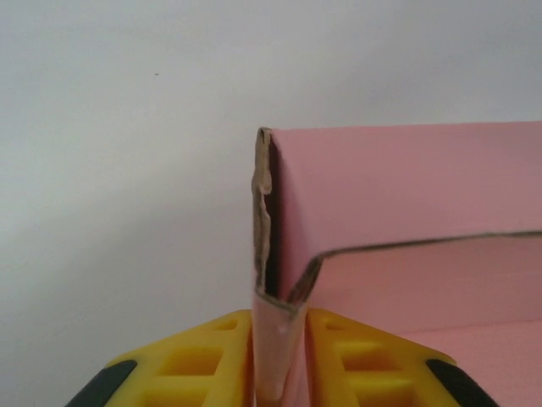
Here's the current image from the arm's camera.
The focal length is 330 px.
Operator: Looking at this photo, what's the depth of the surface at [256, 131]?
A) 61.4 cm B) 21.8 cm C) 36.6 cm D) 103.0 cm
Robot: B)
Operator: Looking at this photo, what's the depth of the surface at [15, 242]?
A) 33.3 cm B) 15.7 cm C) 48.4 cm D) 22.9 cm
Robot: B)
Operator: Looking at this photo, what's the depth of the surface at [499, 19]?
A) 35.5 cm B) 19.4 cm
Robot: A)
